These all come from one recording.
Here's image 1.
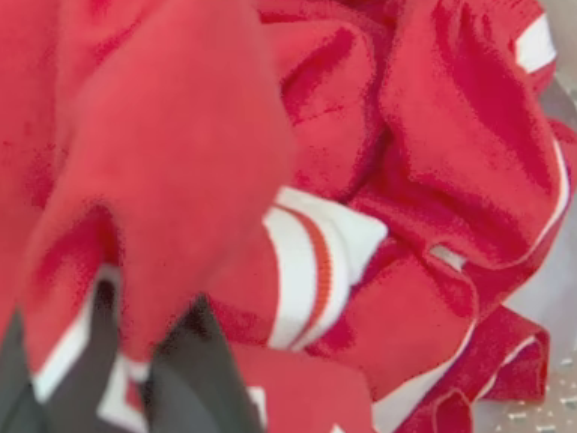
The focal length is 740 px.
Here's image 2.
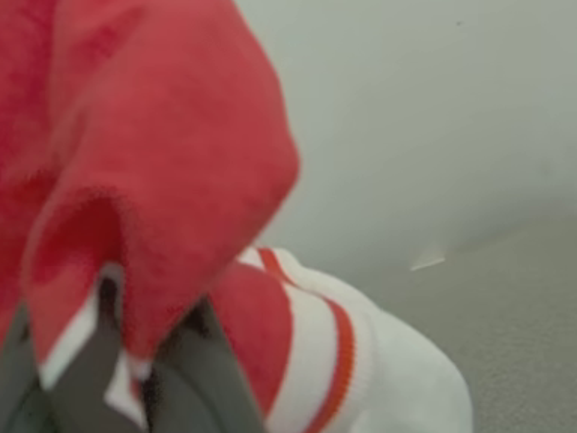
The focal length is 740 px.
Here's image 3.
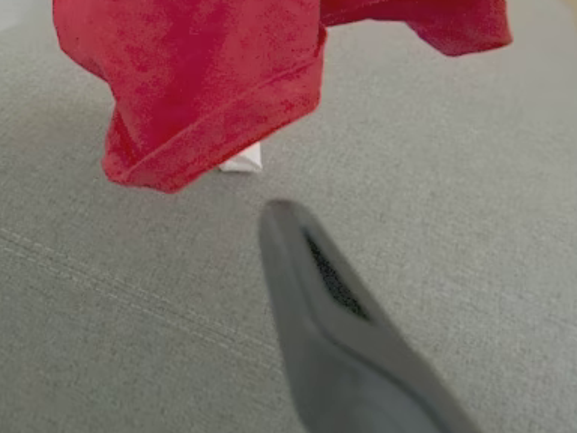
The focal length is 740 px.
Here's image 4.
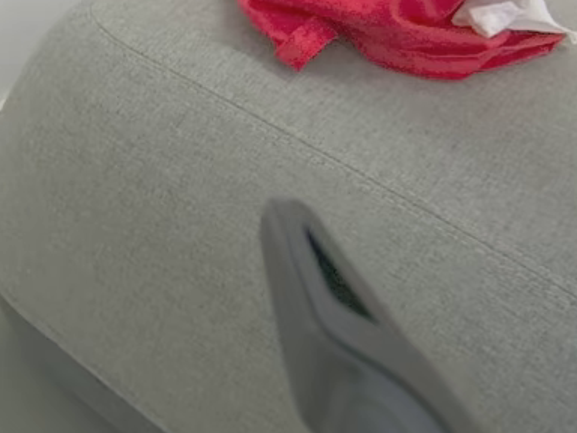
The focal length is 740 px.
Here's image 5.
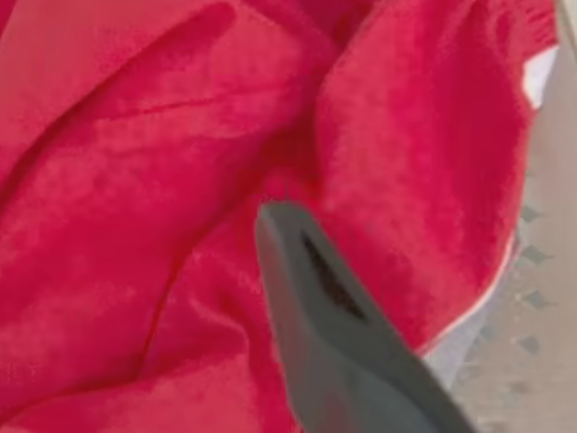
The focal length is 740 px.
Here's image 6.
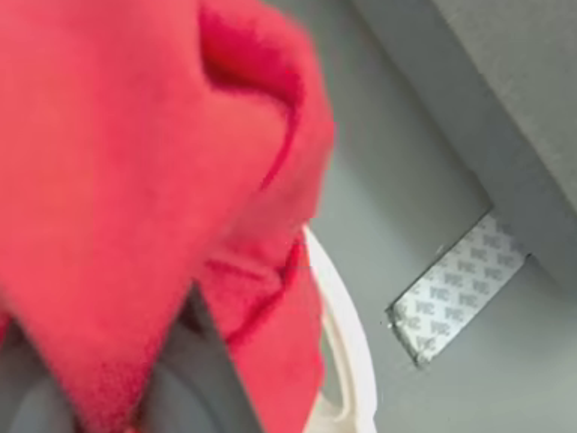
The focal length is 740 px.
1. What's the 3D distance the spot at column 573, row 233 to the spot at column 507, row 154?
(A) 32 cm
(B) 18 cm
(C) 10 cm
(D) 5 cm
D
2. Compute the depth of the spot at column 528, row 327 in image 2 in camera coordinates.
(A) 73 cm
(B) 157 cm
A
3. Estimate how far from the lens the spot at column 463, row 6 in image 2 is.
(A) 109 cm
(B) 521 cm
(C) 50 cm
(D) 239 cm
A
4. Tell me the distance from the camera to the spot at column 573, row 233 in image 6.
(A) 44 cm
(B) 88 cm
A
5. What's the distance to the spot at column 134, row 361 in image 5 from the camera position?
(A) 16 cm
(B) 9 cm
A
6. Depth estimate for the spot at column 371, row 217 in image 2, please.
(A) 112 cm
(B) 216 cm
A
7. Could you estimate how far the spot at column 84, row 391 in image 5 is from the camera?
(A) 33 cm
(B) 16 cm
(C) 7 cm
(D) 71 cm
B
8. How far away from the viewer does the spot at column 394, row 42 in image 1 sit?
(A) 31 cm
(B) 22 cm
B
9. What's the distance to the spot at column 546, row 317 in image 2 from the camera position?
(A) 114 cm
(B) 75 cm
B
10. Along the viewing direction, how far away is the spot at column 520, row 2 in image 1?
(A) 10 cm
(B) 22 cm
B
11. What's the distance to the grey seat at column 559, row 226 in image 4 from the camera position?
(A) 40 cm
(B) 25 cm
A
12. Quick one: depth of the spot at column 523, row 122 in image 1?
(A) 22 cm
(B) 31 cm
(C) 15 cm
A
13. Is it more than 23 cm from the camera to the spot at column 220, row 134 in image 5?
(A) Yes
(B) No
B
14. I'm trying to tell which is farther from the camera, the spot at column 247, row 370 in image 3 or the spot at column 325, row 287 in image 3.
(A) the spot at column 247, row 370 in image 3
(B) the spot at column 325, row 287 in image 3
A
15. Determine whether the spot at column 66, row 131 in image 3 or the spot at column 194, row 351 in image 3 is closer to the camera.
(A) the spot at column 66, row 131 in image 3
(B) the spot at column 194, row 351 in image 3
B
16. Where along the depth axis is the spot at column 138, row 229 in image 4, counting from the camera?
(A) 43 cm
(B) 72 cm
A
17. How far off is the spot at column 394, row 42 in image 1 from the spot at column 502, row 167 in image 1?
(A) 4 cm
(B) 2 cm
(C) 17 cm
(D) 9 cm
A
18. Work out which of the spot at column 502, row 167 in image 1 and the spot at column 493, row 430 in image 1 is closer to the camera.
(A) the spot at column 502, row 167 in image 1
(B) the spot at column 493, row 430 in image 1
A
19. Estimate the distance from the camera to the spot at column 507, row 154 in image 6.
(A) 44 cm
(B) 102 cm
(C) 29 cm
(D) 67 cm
A
